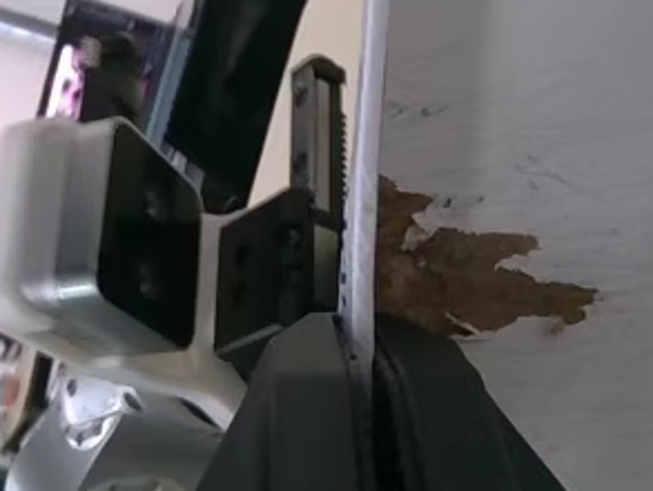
* **which farther the spot at pixel (553, 378) or the spot at pixel (159, 204):** The spot at pixel (159, 204)
* **distance camera to the spot at pixel (67, 418):** 253 mm
* **the spot at pixel (571, 376) compared to the spot at pixel (114, 175), nearer:** The spot at pixel (571, 376)
* **the spot at pixel (21, 186) depth (from camera):** 166 mm
* **range to the spot at pixel (290, 242):** 185 mm
* **the spot at pixel (159, 204)–the spot at pixel (114, 175) distance:** 20 mm
